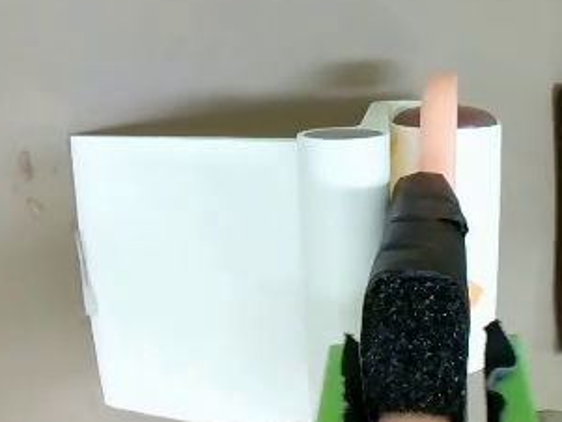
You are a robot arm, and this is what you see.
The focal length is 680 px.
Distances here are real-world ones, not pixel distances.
| the spot at pixel (228,297) to the spot at pixel (122,131) dist | 71 millimeters |
| the spot at pixel (519,254)–the spot at pixel (251,290) distance | 188 millimeters |
| the spot at pixel (519,254) z-depth | 342 millimeters |
| the spot at pixel (484,165)–the spot at pixel (422,264) distance | 134 millimeters |
| nearest to cam (the spot at pixel (422,264)|the spot at pixel (484,165)) | the spot at pixel (422,264) |
| range to the spot at pixel (122,131) | 235 millimeters |
| range to the spot at pixel (251,290) | 211 millimeters |
